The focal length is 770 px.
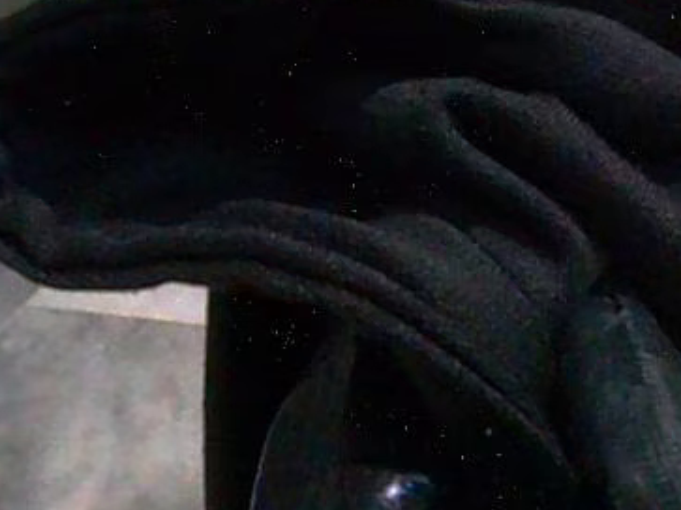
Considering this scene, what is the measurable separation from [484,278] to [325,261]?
0.01 m

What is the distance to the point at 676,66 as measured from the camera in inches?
2.93

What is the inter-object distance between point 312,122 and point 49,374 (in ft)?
3.06

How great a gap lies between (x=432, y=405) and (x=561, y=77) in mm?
36

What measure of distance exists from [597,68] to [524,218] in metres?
0.02

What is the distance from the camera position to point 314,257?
0.06 m

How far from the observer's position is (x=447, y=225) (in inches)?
2.71

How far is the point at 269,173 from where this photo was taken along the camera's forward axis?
0.08 metres

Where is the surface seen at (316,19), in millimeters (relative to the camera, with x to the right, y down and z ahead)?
(-2, -24, 76)

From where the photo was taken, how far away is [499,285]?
65 mm

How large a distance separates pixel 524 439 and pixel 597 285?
21 mm

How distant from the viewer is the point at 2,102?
7.3 cm

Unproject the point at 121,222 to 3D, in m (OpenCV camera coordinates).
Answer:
(-0.020, -0.003, 0.071)

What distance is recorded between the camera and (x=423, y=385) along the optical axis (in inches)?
2.42

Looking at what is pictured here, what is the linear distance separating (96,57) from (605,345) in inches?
2.16

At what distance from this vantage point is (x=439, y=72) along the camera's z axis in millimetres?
78

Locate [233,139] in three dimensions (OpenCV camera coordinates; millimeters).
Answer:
(-11, -12, 80)

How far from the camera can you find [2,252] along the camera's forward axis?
0.232 ft
